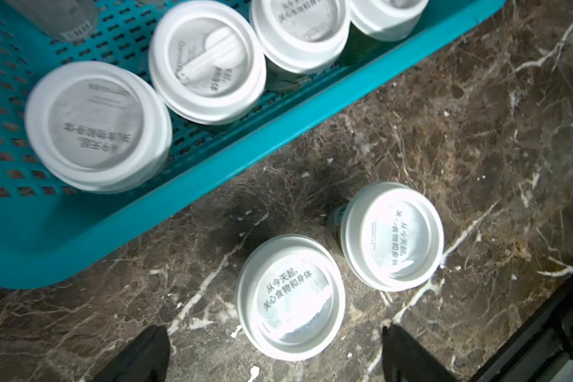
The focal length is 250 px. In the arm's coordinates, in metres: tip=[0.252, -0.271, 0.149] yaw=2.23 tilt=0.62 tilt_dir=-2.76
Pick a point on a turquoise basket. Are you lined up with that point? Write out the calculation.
Turquoise basket: pixel (21, 229)
Spot straight below the gripper: (257, 297)
Gap right in the image ~ -0.116 m
Gap up in the image ~ 0.038 m
Image right, in the arm's axes = (cos(yaw), sin(yaw)) = (cos(2.23), sin(2.23)) = (-0.612, 0.790)
Image up, in the arm's axes = (-sin(yaw), cos(yaw)) = (-0.790, -0.612)
Move = gap right * image right + gap up * image up = -0.116 * (-0.612, 0.790) + 0.038 * (-0.790, -0.612) = (0.041, -0.115) m
Target = tip + move = (0.252, -0.271) + (0.041, -0.115) = (0.293, -0.386) m
Distance to move = sqrt(0.041**2 + (-0.115)**2) = 0.122 m
Lined up (within 0.02 m)? 0.122 >= 0.02, so no
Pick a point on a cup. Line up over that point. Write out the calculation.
Cup: pixel (384, 231)
Spot straight below the gripper: (257, 297)
Gap right in the image ~ 0.091 m
Gap up in the image ~ 0.036 m
Image right, in the arm's axes = (cos(yaw), sin(yaw)) = (cos(2.23), sin(2.23)) = (-0.612, 0.790)
Image up, in the arm's axes = (-sin(yaw), cos(yaw)) = (-0.790, -0.612)
Move = gap right * image right + gap up * image up = 0.091 * (-0.612, 0.790) + 0.036 * (-0.790, -0.612) = (-0.084, 0.050) m
Target = tip + move = (0.252, -0.271) + (-0.084, 0.050) = (0.168, -0.221) m
Distance to move = sqrt((-0.084)**2 + 0.050**2) = 0.098 m
Lined up before the move (within 0.02 m)? 0.098 >= 0.02, so no
